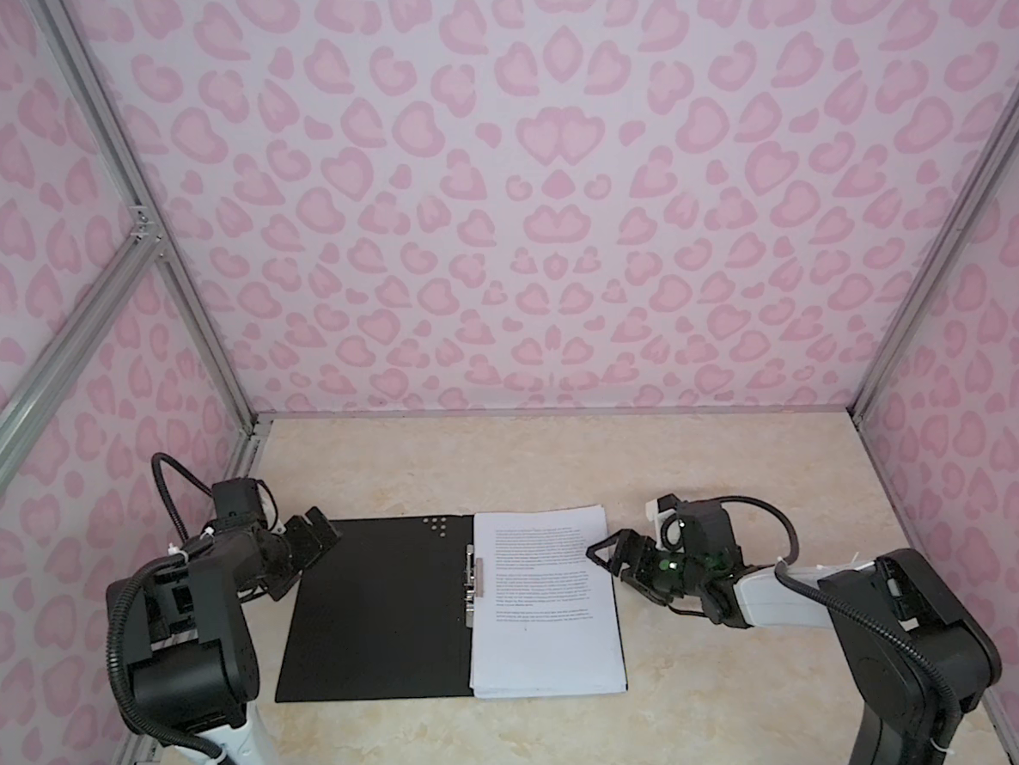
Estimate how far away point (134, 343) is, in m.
0.946
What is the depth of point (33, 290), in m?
0.751
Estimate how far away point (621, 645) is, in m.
0.927
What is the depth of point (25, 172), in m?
0.741
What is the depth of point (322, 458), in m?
1.182
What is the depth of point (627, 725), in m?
0.865
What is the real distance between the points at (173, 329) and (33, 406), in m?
0.375
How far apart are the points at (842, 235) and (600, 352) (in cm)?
42.1
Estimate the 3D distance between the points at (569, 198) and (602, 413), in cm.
41.5
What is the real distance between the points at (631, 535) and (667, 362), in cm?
42.7
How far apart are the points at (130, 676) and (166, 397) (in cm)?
64.5
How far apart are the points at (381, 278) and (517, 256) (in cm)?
22.6
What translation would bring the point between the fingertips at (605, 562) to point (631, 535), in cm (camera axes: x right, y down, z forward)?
2.6, -4.9, -8.3
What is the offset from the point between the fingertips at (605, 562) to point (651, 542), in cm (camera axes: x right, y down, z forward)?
5.3, -4.0, -8.4
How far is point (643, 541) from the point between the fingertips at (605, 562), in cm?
11.0
